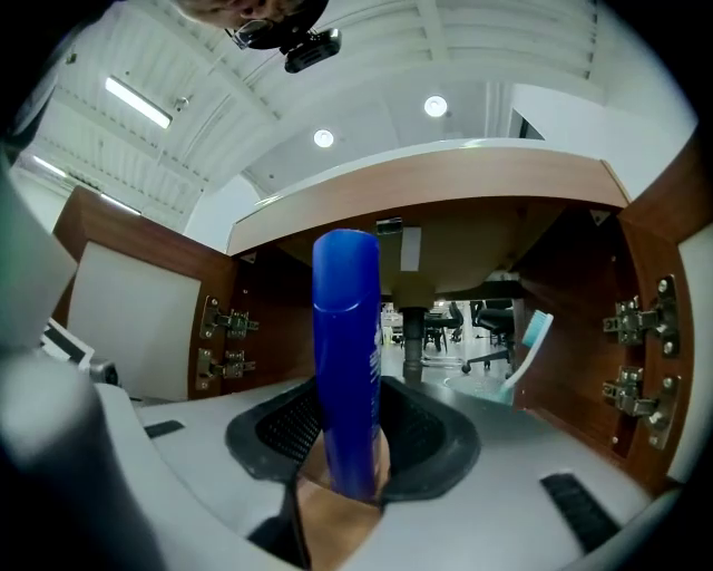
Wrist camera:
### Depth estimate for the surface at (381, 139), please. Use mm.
3748

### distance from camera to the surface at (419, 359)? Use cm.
27

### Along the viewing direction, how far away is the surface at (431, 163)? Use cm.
13

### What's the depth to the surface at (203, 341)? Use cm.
19

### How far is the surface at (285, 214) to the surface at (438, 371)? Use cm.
141

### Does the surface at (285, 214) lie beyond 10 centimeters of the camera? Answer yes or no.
Yes.

